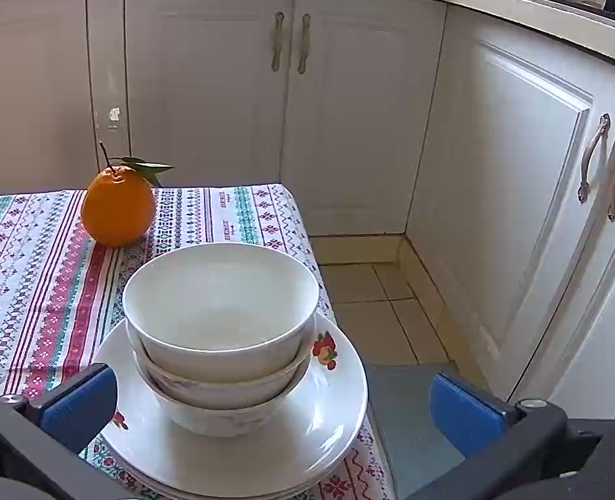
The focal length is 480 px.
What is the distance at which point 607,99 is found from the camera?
1.965 feet

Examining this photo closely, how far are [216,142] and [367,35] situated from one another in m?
0.450

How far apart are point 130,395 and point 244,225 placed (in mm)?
279

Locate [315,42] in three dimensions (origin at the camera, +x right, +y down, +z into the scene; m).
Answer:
(0.024, -0.481, 1.068)

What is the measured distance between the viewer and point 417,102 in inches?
47.11

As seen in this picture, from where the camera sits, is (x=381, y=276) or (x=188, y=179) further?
(x=381, y=276)

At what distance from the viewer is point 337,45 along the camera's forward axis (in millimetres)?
1079

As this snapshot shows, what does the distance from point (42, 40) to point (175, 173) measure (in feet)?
1.558

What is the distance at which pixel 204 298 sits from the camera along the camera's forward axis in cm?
30.4

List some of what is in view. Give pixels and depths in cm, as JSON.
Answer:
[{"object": "bowls", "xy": [220, 306], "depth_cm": 30.5}, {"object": "plates", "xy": [330, 438], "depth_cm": 28.7}]

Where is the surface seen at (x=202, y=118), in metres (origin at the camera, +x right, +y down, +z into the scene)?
(-0.249, -0.316, 1.124)

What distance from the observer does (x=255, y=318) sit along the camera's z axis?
0.990ft

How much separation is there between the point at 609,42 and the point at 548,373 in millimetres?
557

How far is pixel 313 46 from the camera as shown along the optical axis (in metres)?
1.071

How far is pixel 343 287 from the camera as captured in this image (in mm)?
1356

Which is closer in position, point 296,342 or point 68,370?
point 296,342

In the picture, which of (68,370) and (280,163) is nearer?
(68,370)

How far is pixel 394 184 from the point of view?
133.0 cm
